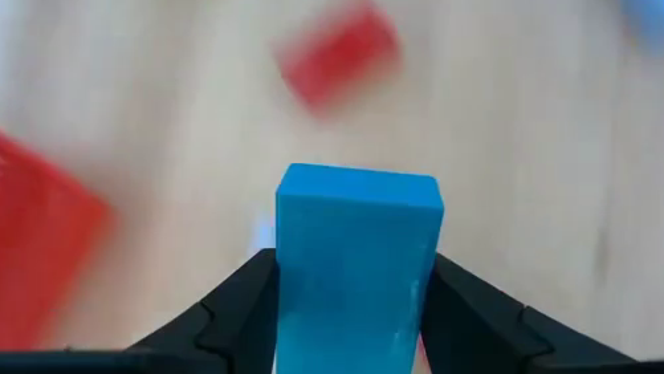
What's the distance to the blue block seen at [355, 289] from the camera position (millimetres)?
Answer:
about 97 mm
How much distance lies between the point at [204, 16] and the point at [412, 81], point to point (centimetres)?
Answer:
about 13.8 cm
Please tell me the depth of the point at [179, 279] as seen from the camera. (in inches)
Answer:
about 9.5 in
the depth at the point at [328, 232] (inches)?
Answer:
about 3.6 in
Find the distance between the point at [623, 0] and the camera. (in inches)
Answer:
about 9.7 in
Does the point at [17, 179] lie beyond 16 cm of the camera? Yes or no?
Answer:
yes
